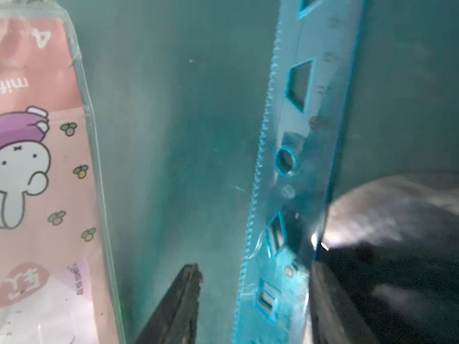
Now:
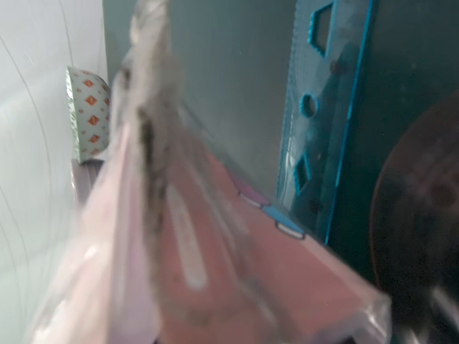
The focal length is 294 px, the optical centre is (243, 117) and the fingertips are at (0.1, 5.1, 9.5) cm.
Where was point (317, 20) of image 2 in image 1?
[293, 77]
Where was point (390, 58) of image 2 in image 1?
[360, 125]
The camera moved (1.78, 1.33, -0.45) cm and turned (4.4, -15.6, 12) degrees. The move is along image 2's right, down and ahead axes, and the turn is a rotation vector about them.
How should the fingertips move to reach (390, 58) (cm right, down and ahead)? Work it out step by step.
In image 1: (360, 125)
Lens distortion: small
With the camera's turn undone = (360, 125) rotated by (-4.4, 15.6, -12) degrees = (468, 113)
Shift in x = 468 - 390 = 78 px
Pixels from centre = 468 - 243 = 225 px
Depth = (focal length · move right - pixels from centre · move ahead) / shift = (294 · 1.78 - 225 · (-0.45)) / 78 = (523.32 - (-101.25)) / 78 = 624.57 / 78 = 8.0 cm
Right of the camera = (x - centre x) · depth / focal length = (390 - 243) · 8.0 / 294 = 4.0 cm
Down from the camera = (y - centre y) · depth / focal length = (58 - 117) · 8.0 / 294 = -1.6 cm
From the fingertips = (right, down, depth) - fingertips = (4.0, -1.6, 8.0) - (0.1, 5.1, 9.5) = (3.9, -6.7, -1.5) cm
Is that point where the fingertips would close? no
